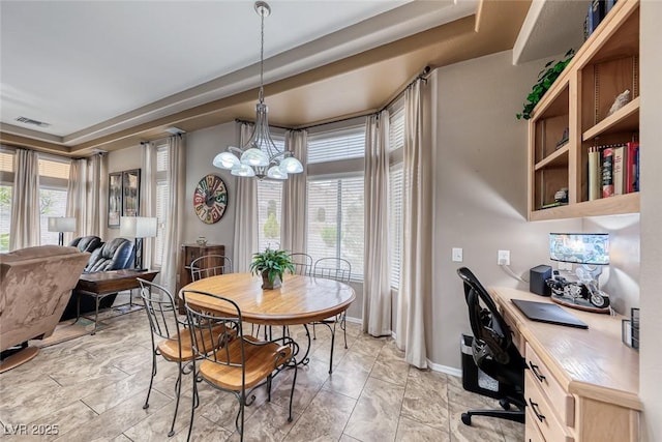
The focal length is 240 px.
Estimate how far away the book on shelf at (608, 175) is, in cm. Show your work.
Edge pixels: (607, 147), (607, 197)
Real span ≈ 24.1 cm
Span in pixels = 197 - 147 = 50 px
Depth = focal length · real span / span in pixels = 240 · 24.1 / 50 = 115.7 cm
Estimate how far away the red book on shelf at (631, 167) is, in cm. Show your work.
Edge pixels: (632, 141), (631, 192)
Real span ≈ 22.3 cm
Span in pixels = √((632 - 631)² + (192 - 141)²) = 51 px
Depth = focal length · real span / span in pixels = 240 · 22.3 / 51 = 104.9 cm
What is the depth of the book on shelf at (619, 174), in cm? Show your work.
Edge pixels: (620, 147), (618, 195)
Real span ≈ 22.2 cm
Span in pixels = √((620 - 618)² + (195 - 147)²) = 48 px
Depth = focal length · real span / span in pixels = 240 · 22.2 / 48 = 111.0 cm
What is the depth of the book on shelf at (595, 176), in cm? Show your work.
Edge pixels: (594, 147), (594, 199)
Real span ≈ 27.3 cm
Span in pixels = 199 - 147 = 52 px
Depth = focal length · real span / span in pixels = 240 · 27.3 / 52 = 126.0 cm
